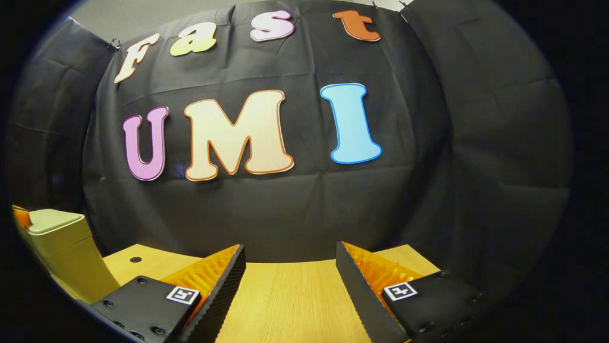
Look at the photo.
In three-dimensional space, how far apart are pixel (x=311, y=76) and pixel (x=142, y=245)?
Straight line: 38.8 inches.
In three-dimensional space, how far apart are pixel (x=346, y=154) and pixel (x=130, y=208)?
Straight line: 33.3 inches.
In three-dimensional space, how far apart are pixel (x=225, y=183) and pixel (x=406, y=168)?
Straight line: 21.9 inches.
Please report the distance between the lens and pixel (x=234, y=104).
Its depth is about 21.1 inches.
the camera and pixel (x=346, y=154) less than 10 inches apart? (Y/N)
N.
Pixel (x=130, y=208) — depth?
Pixel (x=130, y=208) sits about 21.3 inches away.
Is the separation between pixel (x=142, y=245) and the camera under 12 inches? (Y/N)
N.
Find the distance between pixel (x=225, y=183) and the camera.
Its depth is about 21.3 inches.
